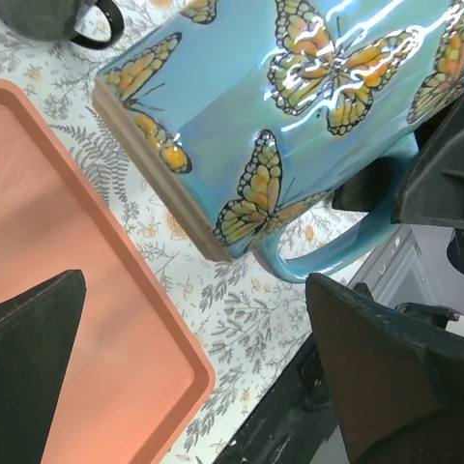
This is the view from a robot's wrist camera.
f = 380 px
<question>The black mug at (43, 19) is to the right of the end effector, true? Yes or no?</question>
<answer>no</answer>
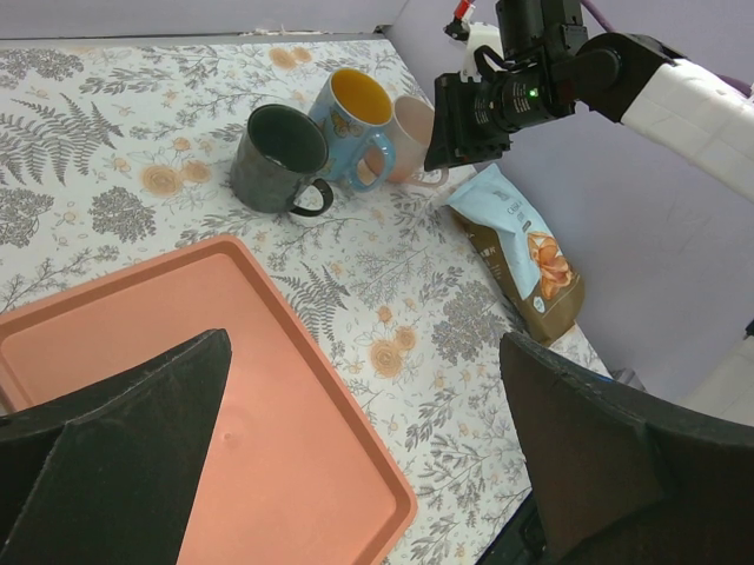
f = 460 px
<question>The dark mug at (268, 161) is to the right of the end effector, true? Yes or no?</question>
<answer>no</answer>
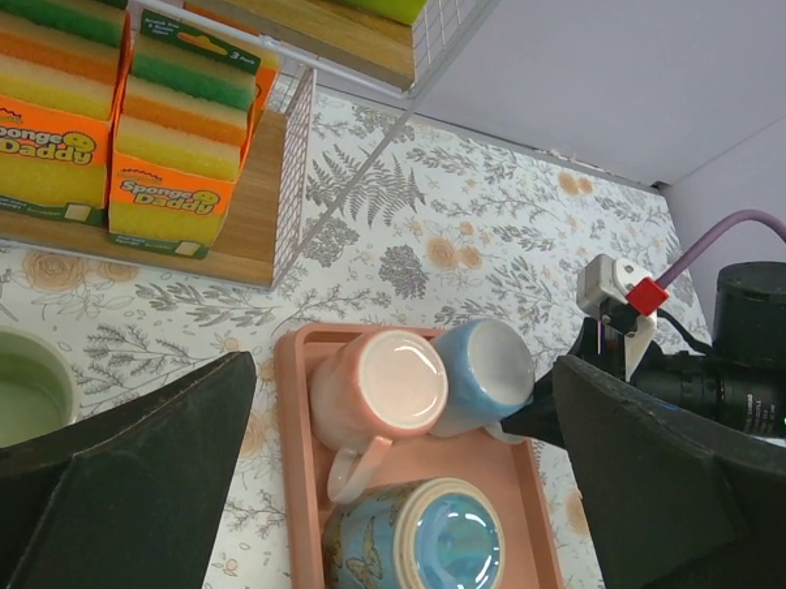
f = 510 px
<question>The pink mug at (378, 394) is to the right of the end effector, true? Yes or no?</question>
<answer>no</answer>
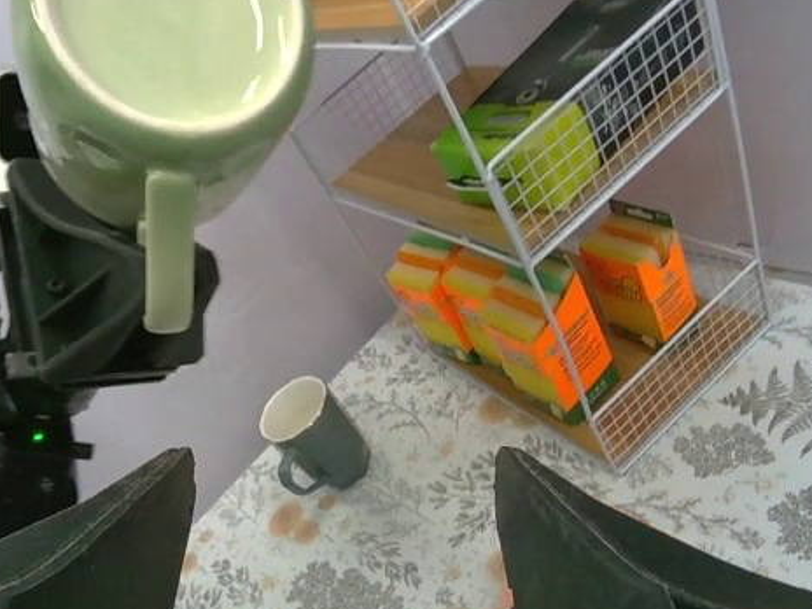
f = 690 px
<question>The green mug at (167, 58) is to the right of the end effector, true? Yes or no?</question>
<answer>no</answer>
